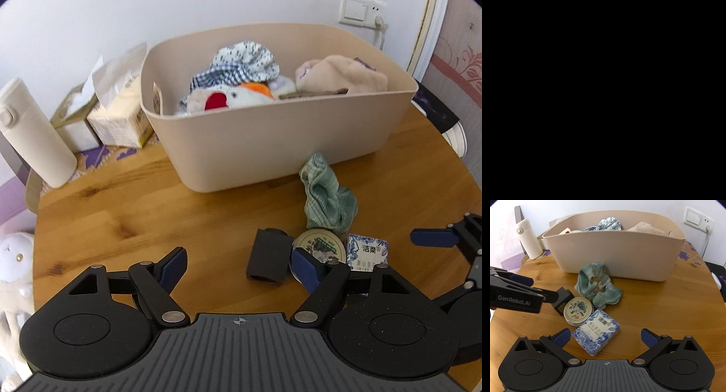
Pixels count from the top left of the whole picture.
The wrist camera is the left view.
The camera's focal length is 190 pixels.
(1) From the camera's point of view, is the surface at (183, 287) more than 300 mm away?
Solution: no
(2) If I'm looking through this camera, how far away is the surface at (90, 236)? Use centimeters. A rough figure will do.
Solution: 14 cm or so.
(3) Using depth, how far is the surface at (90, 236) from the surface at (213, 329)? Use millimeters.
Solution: Just about 172 mm.
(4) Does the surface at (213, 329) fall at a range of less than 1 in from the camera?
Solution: no
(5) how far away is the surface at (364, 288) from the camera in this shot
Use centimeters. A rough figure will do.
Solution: It's roughly 7 cm from the lens.
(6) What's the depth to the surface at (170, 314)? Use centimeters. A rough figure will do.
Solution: Estimated at 6 cm.
